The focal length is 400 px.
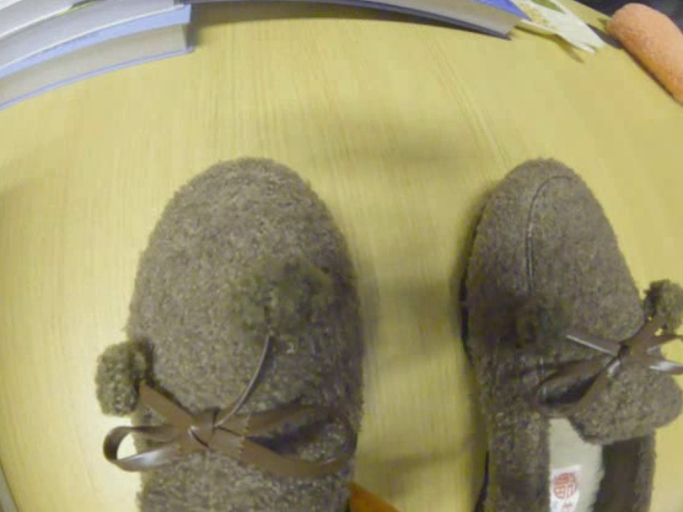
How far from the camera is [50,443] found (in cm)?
12.9

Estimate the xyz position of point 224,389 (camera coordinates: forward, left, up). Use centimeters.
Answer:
(9.4, 3.0, -3.8)

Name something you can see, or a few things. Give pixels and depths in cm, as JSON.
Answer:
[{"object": "counter", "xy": [393, 116], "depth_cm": 22.1}]

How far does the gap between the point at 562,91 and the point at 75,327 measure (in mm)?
380

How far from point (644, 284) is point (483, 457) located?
0.180 m

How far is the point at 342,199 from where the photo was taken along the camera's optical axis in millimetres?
195

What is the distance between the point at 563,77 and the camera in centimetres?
28.5

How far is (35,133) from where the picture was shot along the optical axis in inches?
7.15

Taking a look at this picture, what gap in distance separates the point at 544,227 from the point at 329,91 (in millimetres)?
150

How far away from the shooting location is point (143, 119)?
194 millimetres

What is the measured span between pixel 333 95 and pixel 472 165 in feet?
0.297

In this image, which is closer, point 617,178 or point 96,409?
point 96,409

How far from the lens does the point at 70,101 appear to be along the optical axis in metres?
0.192

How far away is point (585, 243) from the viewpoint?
0.137 meters

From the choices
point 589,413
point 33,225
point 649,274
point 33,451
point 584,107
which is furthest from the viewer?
point 584,107

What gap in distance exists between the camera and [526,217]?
146mm

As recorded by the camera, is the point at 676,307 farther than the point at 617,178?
No

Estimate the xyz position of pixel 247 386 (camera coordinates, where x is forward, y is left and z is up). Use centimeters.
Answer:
(9.4, 2.4, -3.7)
